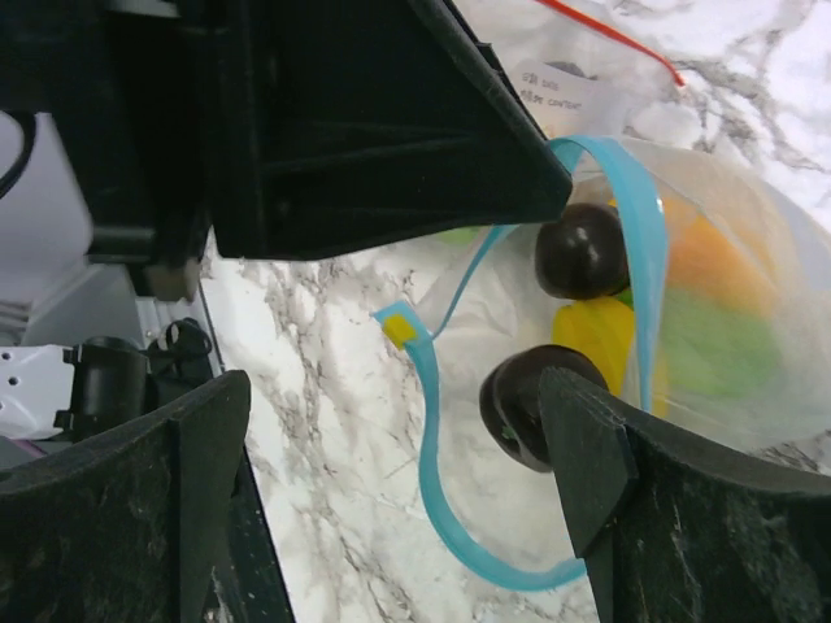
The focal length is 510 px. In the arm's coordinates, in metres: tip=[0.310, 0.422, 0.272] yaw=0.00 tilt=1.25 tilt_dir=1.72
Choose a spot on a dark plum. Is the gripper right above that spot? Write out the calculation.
Dark plum: at (509, 395)
Spot straight below the gripper: (501, 424)
Offset right in the image ~ 0.005 m
Offset up in the image ~ 0.014 m
Image right, in the arm's axes = (cos(yaw), sin(yaw)) = (cos(0.00), sin(0.00)) = (1.000, 0.000)
Image up, in the arm's axes = (-sin(yaw), cos(yaw)) = (0.000, 1.000)
Move = offset right * image right + offset up * image up = 0.005 * (1.000, 0.000) + 0.014 * (0.000, 1.000) = (0.005, 0.014) m
Goal = tip + move = (0.310, 0.422) + (0.005, 0.014) = (0.315, 0.436) m
Distance to move = sqrt(0.005**2 + 0.014**2) = 0.015 m
Lined up (within 0.02 m)? 0.015 < 0.02, so yes
